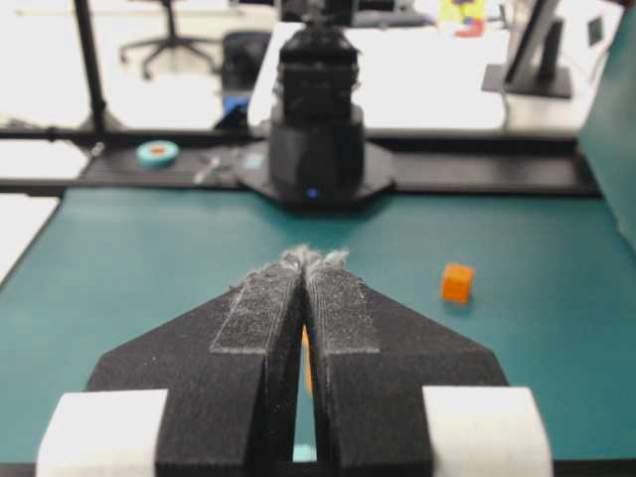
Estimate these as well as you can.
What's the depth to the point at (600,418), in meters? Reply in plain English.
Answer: Along the camera's viewing axis, the point at (600,418) is 0.456 meters out.
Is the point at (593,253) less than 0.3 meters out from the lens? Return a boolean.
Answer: False
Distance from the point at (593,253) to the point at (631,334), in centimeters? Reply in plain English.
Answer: The direct distance between the point at (631,334) and the point at (593,253) works out to 12.2 centimeters.
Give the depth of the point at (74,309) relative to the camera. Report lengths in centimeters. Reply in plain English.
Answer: Relative to the camera, the point at (74,309) sits at a depth of 54.1 centimeters.
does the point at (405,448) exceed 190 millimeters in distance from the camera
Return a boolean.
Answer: False
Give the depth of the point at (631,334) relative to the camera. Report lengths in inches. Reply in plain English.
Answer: The depth of the point at (631,334) is 21.0 inches.
